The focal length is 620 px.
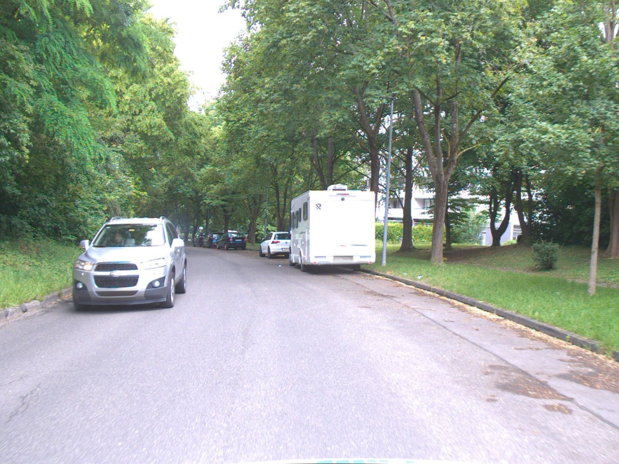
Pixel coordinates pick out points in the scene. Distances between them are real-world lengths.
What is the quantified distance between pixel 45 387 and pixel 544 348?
6.00 m

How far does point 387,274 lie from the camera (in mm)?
20077

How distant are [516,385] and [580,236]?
2697 cm

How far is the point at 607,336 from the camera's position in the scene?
792cm

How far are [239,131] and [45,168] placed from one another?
12.4 meters

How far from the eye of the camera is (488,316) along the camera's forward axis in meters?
11.0

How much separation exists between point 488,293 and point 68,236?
1516cm

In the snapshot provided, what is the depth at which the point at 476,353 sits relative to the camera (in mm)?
7850

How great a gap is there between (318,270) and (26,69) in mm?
12982

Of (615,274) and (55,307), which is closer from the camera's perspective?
(55,307)

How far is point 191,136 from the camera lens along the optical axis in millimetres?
37483

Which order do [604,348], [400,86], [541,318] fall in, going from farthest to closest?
[400,86], [541,318], [604,348]

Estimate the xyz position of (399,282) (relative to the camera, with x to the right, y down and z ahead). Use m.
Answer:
(2.64, 1.41, 18.15)

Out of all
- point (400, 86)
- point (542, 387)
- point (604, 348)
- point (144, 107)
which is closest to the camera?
point (542, 387)

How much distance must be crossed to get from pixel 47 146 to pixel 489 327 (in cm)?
1538

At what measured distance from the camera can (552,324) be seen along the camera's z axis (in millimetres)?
9405

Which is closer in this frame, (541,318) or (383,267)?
(541,318)

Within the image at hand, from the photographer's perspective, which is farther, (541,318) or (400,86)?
(400,86)

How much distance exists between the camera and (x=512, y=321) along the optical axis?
10535mm

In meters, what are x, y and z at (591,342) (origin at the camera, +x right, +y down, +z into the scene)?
(3.68, 1.38, 8.04)

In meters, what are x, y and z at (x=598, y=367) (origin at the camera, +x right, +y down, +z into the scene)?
(3.30, 1.48, 7.03)

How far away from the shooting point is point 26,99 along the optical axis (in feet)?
45.1

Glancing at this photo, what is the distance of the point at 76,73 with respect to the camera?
15667 mm
